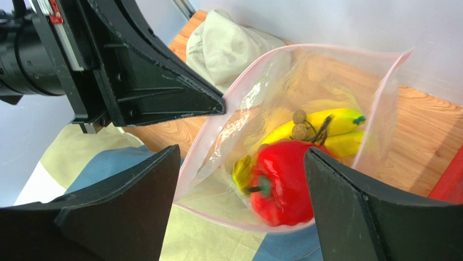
**Approach-axis distance from fingertips to the red pepper located at [281, 180], please.
A. 3.6 cm B. 2.3 cm**
B

**L/R offset to the red pepper located at [281, 180] from the tips?
A. right: 3.8 cm B. left: 3.8 cm**
A

